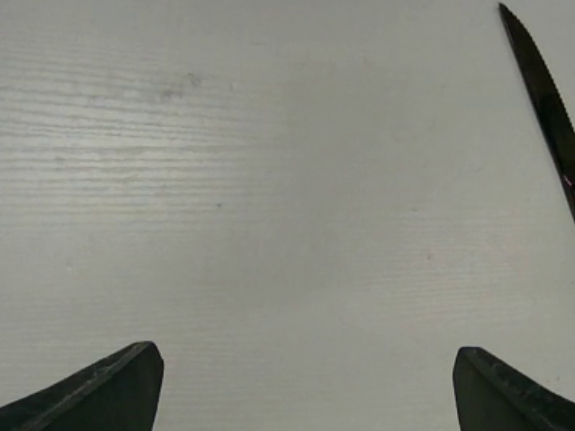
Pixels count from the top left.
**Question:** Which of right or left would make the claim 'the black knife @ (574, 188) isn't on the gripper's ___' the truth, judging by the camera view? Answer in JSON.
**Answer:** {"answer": "left"}

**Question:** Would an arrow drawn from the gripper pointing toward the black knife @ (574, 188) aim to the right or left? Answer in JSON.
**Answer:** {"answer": "right"}

